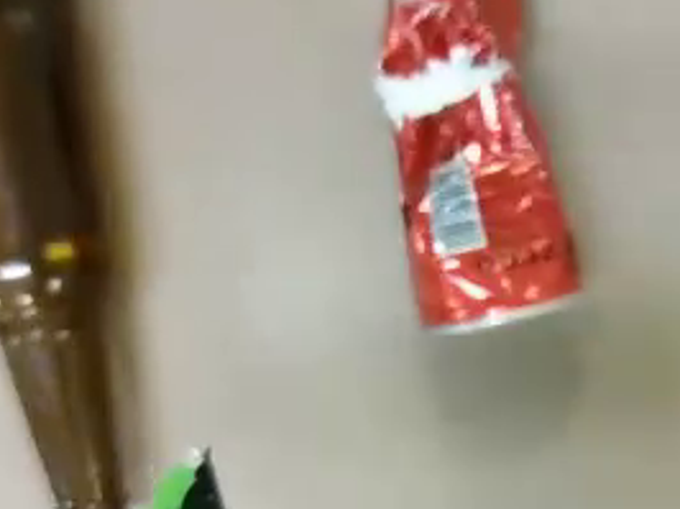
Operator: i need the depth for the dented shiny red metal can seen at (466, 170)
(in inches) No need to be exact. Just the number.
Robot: 10
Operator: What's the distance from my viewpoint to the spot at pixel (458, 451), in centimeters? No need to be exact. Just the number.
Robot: 31
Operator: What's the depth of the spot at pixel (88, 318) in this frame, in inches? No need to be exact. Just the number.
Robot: 12
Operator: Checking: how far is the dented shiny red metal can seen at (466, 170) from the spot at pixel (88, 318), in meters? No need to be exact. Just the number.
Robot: 0.13
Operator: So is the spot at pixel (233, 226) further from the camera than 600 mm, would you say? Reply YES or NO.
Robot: NO
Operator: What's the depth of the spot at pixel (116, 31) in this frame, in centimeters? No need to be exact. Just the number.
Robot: 32
